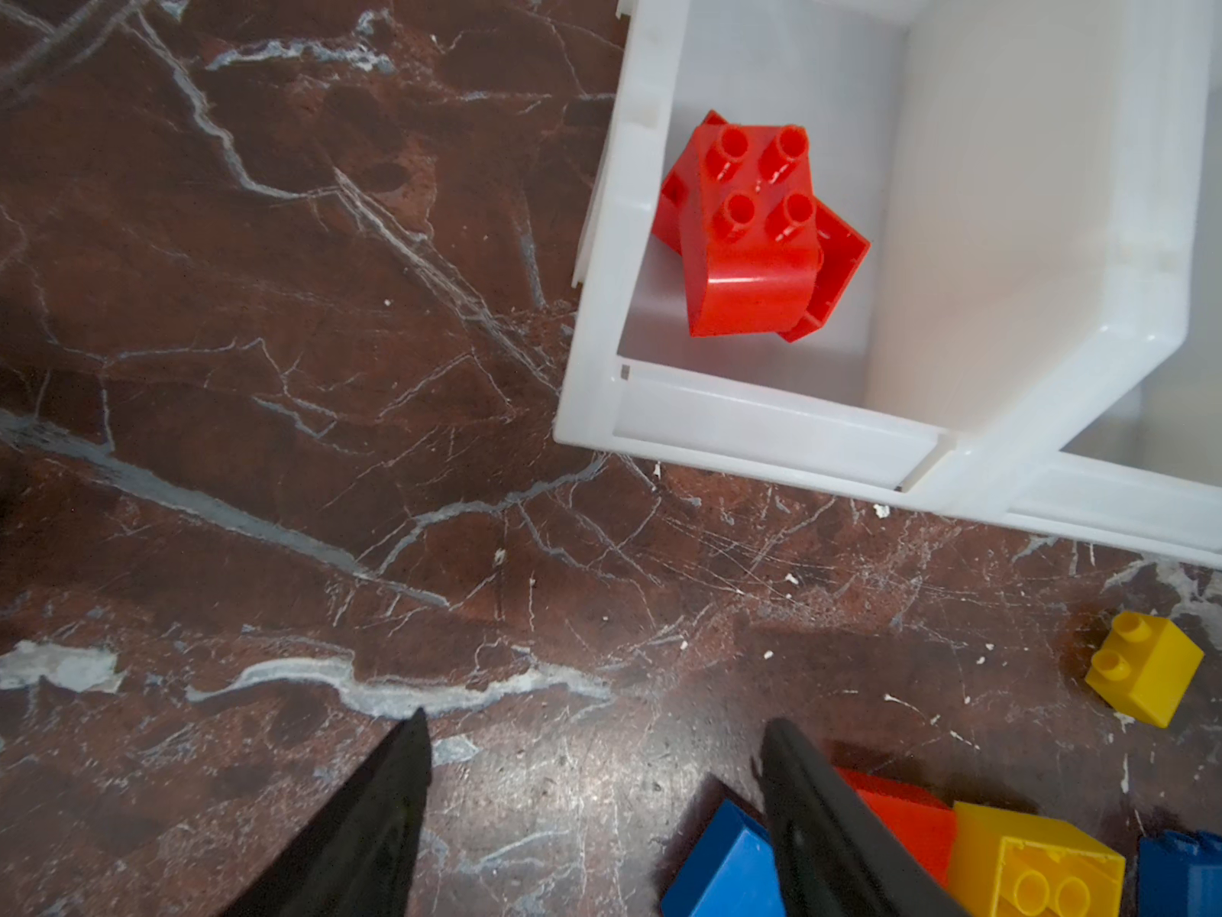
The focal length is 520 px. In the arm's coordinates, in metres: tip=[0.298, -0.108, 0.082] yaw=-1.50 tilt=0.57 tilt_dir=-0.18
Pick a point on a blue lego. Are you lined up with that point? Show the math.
Blue lego: at (1194, 876)
Going straight down, the gripper lands at: (552, 641)
Error right in the image ≈ 0.232 m
Error up in the image ≈ -0.085 m
Image right, in the arm's axes = (cos(yaw), sin(yaw)) = (cos(-1.50), sin(-1.50)) = (0.071, -0.997)
Image up, in the arm's axes = (-sin(yaw), cos(yaw)) = (0.997, 0.071)
Move = error right × image right + error up × image up = 0.232 × (0.071, -0.997) + (-0.085) × (0.997, 0.071) = (-0.068, -0.237) m
New position = tip + move = (0.298, -0.108) + (-0.068, -0.237) = (0.230, -0.345) m
Length of the move = √((-0.068)² + (-0.237)²) = 0.247 m
Lined up (within 0.02 m)? 0.247 ≥ 0.02, so no
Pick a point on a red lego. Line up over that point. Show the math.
Red lego: at (910, 810)
Going straight down, the gripper lands at: (552, 641)
Error right in the image ≈ 0.118 m
Error up in the image ≈ -0.053 m
Image right, in the arm's axes = (cos(yaw), sin(yaw)) = (cos(-1.50), sin(-1.50)) = (0.071, -0.997)
Image up, in the arm's axes = (-sin(yaw), cos(yaw)) = (0.997, 0.071)
Move = error right × image right + error up × image up = 0.118 × (0.071, -0.997) + (-0.053) × (0.997, 0.071) = (-0.044, -0.121) m
New position = tip + move = (0.298, -0.108) + (-0.044, -0.121) = (0.254, -0.229) m
Length of the move = √((-0.044)² + (-0.121)²) = 0.129 m
Lined up before moving (within 0.02 m)? 0.129 ≥ 0.02, so no
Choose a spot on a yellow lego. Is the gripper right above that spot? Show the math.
Yellow lego: at (1143, 666)
Going straight down, the gripper lands at: (552, 641)
Error right in the image ≈ 0.213 m
Error up in the image ≈ -0.014 m
Image right, in the arm's axes = (cos(yaw), sin(yaw)) = (cos(-1.50), sin(-1.50)) = (0.071, -0.997)
Image up, in the arm's axes = (-sin(yaw), cos(yaw)) = (0.997, 0.071)
Move = error right × image right + error up × image up = 0.213 × (0.071, -0.997) + (-0.014) × (0.997, 0.071) = (0.001, -0.213) m
New position = tip + move = (0.298, -0.108) + (0.001, -0.213) = (0.299, -0.321) m
Length of the move = √(0.001² + (-0.213)²) = 0.213 m
Lined up (within 0.02 m)? 0.213 ≥ 0.02, so no
